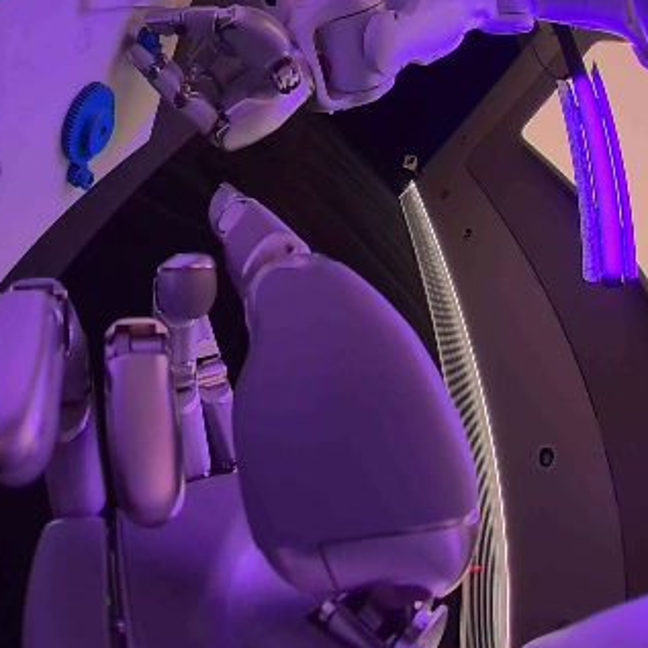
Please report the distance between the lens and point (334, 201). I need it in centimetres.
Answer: 168.2 cm from the camera.
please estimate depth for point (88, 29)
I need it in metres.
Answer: Its depth is about 0.097 m.
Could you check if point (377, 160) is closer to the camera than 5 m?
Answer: Yes.
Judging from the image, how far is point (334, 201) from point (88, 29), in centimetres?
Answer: About 166.3 cm.
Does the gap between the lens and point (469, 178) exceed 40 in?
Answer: Yes.
